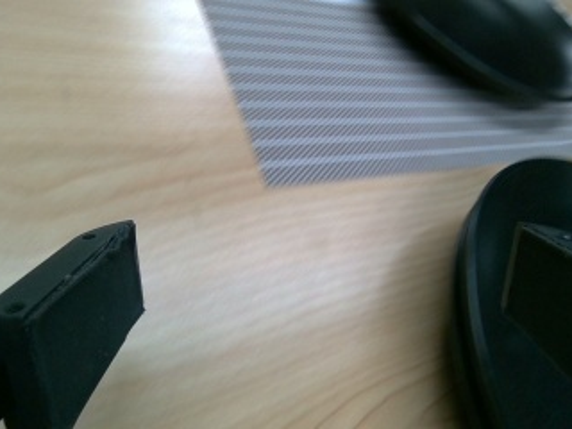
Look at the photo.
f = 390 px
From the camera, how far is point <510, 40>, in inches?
Looks like 13.5 in.
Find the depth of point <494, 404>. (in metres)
I'd say 0.108 m.
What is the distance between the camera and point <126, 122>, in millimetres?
Maybe 171 mm.
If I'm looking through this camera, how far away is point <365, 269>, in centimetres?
17.5 cm.
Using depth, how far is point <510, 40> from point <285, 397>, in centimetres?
About 36.1 cm, straight-line.
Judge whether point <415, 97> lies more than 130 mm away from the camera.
yes
